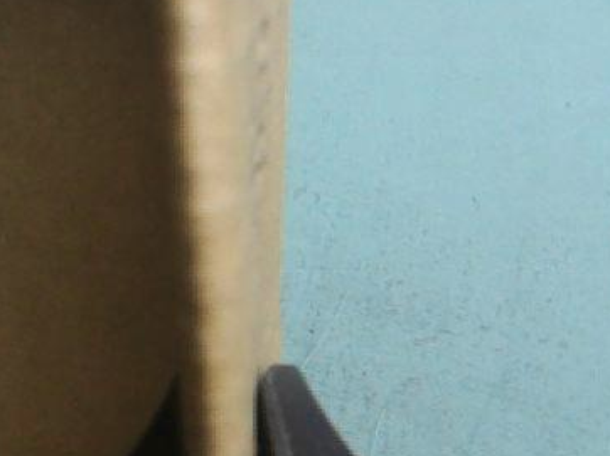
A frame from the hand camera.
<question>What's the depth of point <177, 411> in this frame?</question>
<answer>4.0 in</answer>
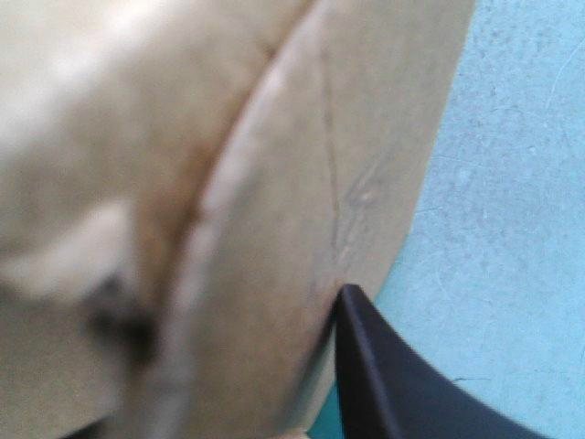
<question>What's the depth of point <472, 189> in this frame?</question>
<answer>9.0 in</answer>
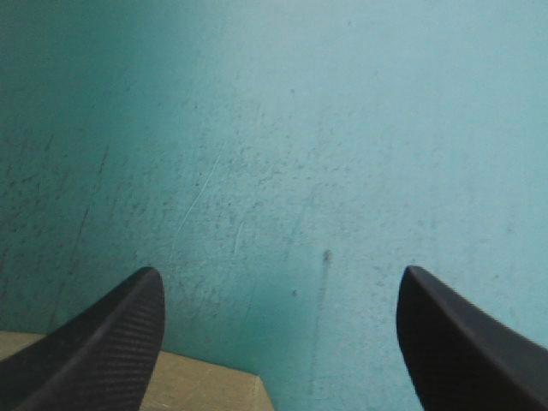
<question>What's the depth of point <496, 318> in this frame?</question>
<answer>12.9 in</answer>
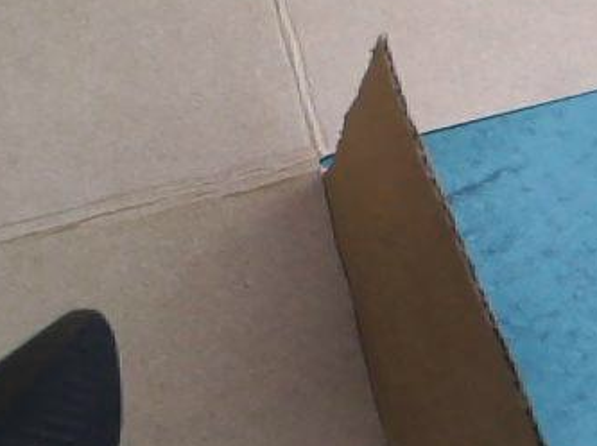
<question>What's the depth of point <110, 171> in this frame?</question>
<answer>9.5 in</answer>
